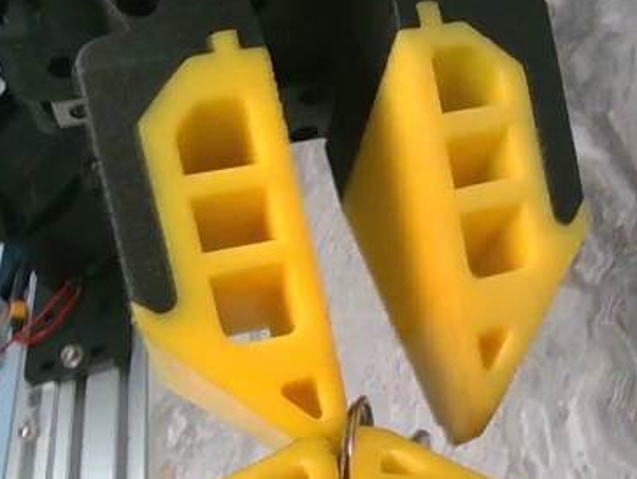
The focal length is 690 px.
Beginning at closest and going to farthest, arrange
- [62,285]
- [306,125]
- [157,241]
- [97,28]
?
[157,241]
[97,28]
[306,125]
[62,285]

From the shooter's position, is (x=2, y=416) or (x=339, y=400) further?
(x=2, y=416)

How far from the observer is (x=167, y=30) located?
0.10 m

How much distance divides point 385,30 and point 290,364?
2.15 inches

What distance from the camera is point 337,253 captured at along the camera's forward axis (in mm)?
448

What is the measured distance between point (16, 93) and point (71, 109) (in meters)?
0.01

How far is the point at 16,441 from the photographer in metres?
0.42

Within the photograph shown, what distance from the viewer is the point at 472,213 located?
0.10 meters

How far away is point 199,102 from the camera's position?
0.10 meters

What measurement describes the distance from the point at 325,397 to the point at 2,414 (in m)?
0.41

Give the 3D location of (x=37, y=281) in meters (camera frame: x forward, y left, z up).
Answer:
(0.488, 0.198, -0.029)

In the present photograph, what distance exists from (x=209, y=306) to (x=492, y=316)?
4.1 centimetres

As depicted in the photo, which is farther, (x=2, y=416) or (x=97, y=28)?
(x=2, y=416)

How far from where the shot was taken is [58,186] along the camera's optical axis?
0.41 metres

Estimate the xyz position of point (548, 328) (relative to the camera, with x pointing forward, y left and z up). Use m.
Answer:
(0.377, -0.127, -0.049)

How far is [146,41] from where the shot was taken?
9.6cm

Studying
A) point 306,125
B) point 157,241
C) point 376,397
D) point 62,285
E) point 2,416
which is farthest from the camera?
point 62,285

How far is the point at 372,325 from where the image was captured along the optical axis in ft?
1.33

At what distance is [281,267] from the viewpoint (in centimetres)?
9.6

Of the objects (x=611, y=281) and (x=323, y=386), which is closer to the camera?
(x=323, y=386)

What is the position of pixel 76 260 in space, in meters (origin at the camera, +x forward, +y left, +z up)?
(0.463, 0.162, -0.014)

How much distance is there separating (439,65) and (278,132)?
29 mm

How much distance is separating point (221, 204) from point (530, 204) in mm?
46
